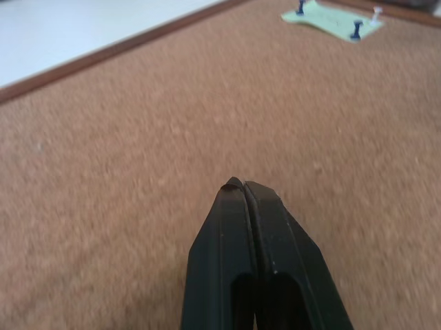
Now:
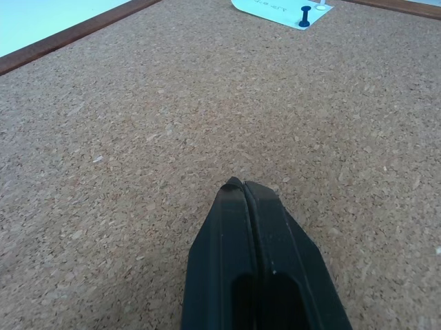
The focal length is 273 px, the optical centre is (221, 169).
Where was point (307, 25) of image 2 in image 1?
[358, 38]
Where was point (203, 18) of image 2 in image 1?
[263, 27]
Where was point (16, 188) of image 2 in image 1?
[113, 146]
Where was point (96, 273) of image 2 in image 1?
[174, 210]
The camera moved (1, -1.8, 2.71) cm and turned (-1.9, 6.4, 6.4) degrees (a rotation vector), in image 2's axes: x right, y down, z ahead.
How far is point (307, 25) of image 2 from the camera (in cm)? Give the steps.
In image 1: (358, 38)
Lens distortion: small
Without the rotation = (358, 38) rotated by (1.9, -6.4, -6.4) degrees = (309, 20)
Parallax in y = 20 - 25 = -5 px, too small to triangulate
Depth by eye ≈ 19.4 cm
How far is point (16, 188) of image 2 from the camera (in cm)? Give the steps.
In image 1: (113, 146)
Lens distortion: small
Without the rotation = (113, 146) rotated by (1.9, -6.4, -6.4) degrees = (73, 150)
Parallax in x = 73 - 16 = 57 px
Pixels from centre = 73 - 221 = -148 px
Depth = (focal length * move right - pixels from centre * move ahead) / parallax = (273 * 1 - (-148) * 2.71) / 57 = (273 - (-401.08)) / 57 = 674.08 / 57 = 11.8 cm
